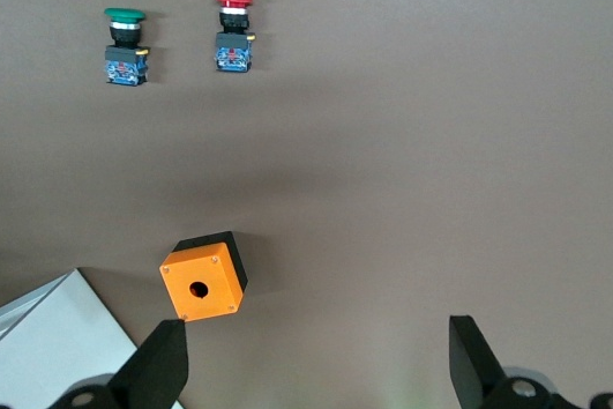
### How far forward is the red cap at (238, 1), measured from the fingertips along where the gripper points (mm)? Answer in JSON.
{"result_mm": 315}

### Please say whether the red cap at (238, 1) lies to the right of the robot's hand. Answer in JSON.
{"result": false}

